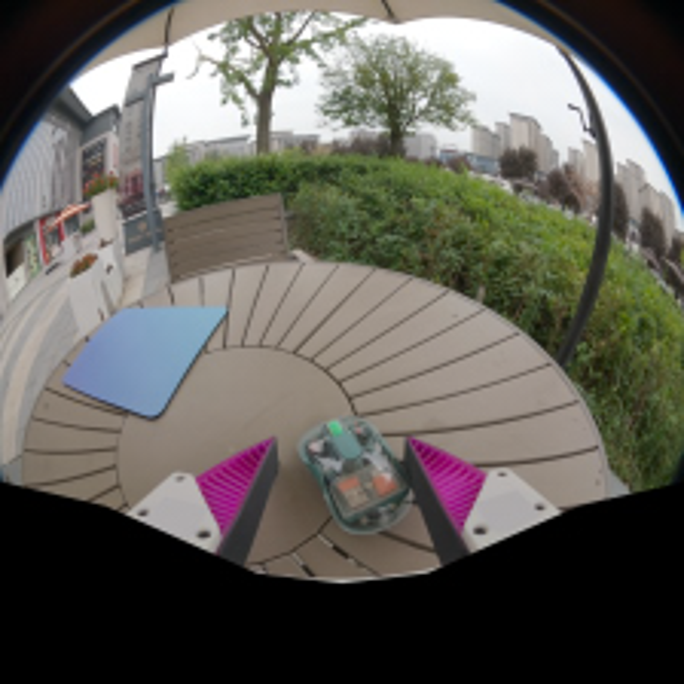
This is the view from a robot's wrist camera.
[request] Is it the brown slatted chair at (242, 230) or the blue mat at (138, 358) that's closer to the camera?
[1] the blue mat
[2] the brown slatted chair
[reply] [1]
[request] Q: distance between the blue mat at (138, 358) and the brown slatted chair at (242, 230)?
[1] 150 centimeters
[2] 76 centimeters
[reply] [2]
